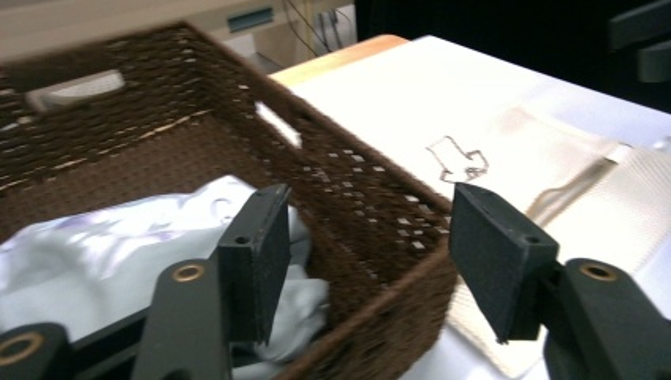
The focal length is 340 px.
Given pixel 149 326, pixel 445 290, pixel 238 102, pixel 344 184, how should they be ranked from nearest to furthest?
pixel 149 326
pixel 445 290
pixel 344 184
pixel 238 102

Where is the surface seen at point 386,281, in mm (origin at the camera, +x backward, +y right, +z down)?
(-249, 37, 66)

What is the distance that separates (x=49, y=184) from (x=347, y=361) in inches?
14.73

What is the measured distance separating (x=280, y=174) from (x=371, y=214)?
0.449 ft

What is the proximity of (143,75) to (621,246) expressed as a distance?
48.1cm

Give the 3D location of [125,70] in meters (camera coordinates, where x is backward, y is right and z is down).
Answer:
(-0.361, -0.222, -0.127)

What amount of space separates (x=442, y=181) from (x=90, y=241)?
0.286 meters

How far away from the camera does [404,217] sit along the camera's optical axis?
0.635 ft

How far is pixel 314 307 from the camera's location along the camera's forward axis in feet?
0.604

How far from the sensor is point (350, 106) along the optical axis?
0.446 m

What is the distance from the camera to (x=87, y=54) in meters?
0.336

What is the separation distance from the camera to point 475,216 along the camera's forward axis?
8.8 centimetres

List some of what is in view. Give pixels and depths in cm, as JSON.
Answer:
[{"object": "cloth", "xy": [102, 255], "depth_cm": 16.5}, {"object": "basket wall", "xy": [372, 230], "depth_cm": 23.1}]

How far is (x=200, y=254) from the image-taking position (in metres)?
0.171

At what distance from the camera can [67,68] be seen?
330 millimetres

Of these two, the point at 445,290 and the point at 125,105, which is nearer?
the point at 445,290

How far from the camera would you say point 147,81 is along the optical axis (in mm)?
378

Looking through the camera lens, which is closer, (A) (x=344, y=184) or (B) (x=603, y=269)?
(B) (x=603, y=269)
